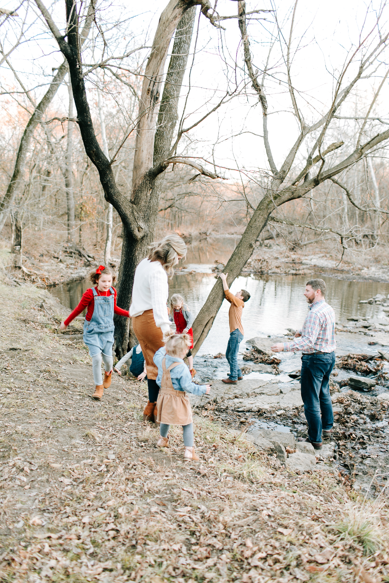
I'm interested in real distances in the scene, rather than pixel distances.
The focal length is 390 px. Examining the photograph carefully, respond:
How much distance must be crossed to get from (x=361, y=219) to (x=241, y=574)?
1362 inches

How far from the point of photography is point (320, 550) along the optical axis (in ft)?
8.27

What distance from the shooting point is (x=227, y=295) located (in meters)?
6.88

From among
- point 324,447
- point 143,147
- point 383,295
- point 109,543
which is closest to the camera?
point 109,543

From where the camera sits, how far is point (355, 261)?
25.6 m

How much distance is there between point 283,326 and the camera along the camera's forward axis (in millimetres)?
13047

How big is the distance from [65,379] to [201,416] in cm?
210

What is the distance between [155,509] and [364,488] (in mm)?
2649

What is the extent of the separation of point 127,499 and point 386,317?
46.3 ft

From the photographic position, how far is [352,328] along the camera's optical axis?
12.9 meters

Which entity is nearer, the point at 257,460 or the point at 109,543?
the point at 109,543

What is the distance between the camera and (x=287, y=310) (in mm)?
15547

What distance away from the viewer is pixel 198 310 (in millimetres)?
14547

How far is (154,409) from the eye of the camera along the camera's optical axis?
4.42 m

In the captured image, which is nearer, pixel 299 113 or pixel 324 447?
pixel 324 447

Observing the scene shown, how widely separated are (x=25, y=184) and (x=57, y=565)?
17945 millimetres

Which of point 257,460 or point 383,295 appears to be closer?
point 257,460

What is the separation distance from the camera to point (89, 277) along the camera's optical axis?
192 inches

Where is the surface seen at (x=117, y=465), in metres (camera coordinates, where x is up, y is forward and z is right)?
(-1.56, 3.46, -0.69)

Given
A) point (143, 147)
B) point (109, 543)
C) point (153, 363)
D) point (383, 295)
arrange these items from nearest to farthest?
1. point (109, 543)
2. point (153, 363)
3. point (143, 147)
4. point (383, 295)

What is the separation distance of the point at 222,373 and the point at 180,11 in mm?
6720

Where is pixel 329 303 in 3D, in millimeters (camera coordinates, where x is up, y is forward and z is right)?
(-517, 16750, 5852)

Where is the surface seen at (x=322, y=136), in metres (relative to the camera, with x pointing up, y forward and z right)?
(2.40, 5.96, 1.98)
